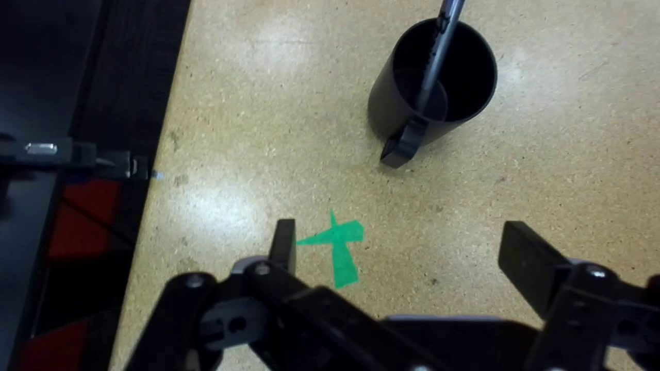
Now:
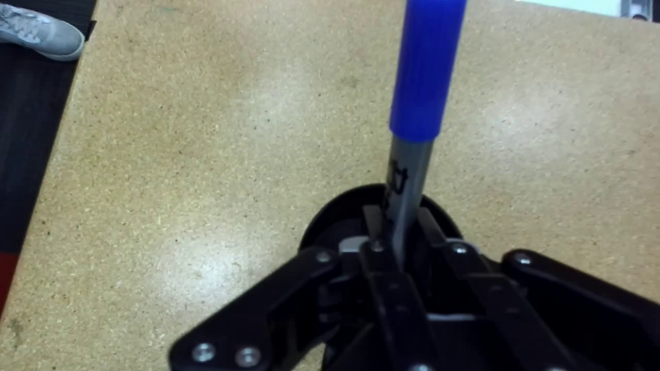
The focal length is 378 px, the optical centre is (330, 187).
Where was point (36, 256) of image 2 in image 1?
[184, 90]
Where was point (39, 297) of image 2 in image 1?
[188, 118]
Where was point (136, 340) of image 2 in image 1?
[256, 151]
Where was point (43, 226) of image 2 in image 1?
[187, 70]
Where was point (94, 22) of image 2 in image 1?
out of view
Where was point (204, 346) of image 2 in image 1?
on the gripper
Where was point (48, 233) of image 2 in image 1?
[191, 74]
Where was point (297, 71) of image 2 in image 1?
out of view
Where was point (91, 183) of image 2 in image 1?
[218, 41]
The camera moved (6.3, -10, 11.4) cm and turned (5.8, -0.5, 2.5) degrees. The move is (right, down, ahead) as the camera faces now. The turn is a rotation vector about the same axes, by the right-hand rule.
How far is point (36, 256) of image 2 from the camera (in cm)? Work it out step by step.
Match in image 1: (184, 90)
Lens distortion: small
Without the rotation = (184, 90) rotated by (-5.8, 0.5, -2.5) degrees = (187, 136)
Disparity in x = 187 - 36 = 151 px
Pixels from centre = 187 - 330 = -143 px
Depth = (focal length × move right - pixels from centre × move ahead) / disparity = (378 × 6.3 - (-143) × 11.4) / 151 = (2381.4 - (-1630.2)) / 151 = 4011.6 / 151 = 26.6 cm
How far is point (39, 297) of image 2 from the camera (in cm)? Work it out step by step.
Match in image 1: (188, 118)
Lens distortion: small
Without the rotation = (188, 118) rotated by (-5.8, 0.5, -2.5) degrees = (191, 163)
Disparity in x = 191 - 39 = 152 px
Pixels from centre = 191 - 330 = -139 px
Depth = (focal length × move right - pixels from centre × move ahead) / disparity = (378 × 6.3 - (-139) × 11.4) / 152 = (2381.4 - (-1584.6)) / 152 = 3966 / 152 = 26.1 cm
